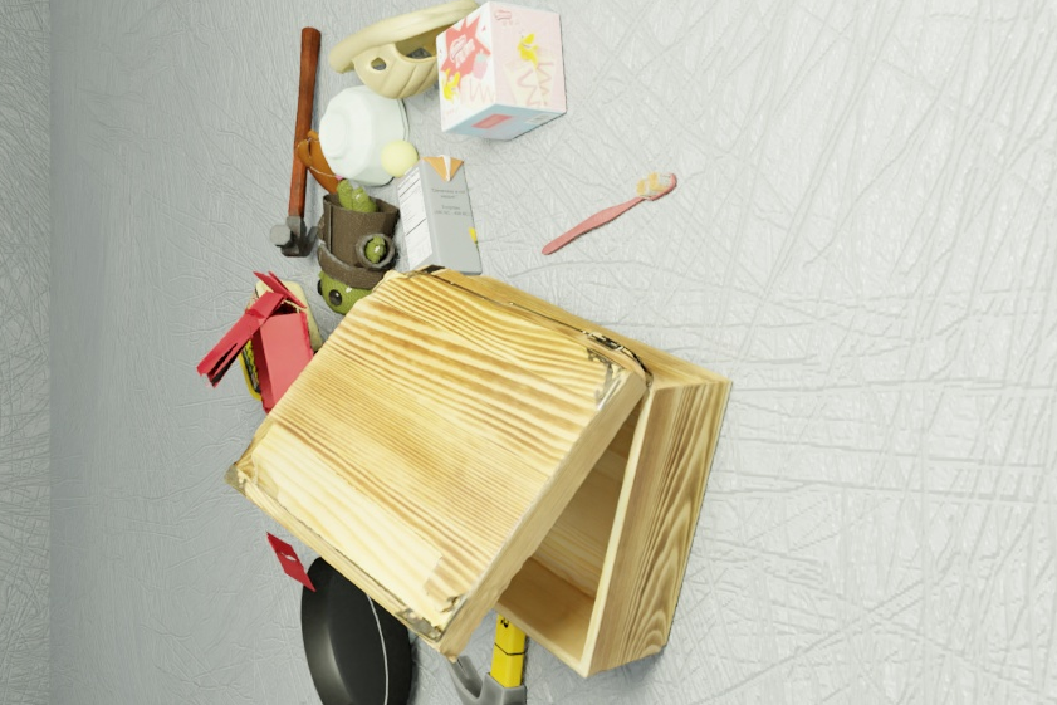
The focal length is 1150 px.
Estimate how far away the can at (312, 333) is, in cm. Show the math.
Edge pixels: (290, 280), (265, 408)
True size across the line of sight ≈ 17.1 cm
Size in the image = √((290 − 265)² + (408 − 280)²) = 130 px
Depth = focal length × true size ÷ size in the image = 1150 × 17.1 ÷ 130 = 151.3 cm
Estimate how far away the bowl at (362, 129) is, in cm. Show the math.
Edge pixels: (376, 93), (342, 178)
True size across the line of sight ≈ 10.2 cm
Size in the image = √((376 − 342)² + (178 − 93)²) = 92 px
Depth = focal length × true size ÷ size in the image = 1150 × 10.2 ÷ 92 = 127.5 cm
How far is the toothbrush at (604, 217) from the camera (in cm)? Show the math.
Edge pixels: (541, 248), (677, 177)
True size across the line of sight ≈ 12.8 cm
Size in the image = √((677 − 541)² + (248 − 177)²) = 153 px
Depth = focal length × true size ÷ size in the image = 1150 × 12.8 ÷ 153 = 96.2 cm
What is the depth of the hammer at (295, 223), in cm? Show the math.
Edge pixels: (302, 29), (290, 257)
True size across the line of sight ≈ 28.8 cm
Size in the image = √((302 − 290)² + (257 − 29)²) = 228 px
Depth = focal length × true size ÷ size in the image = 1150 × 28.8 ÷ 228 = 145.3 cm
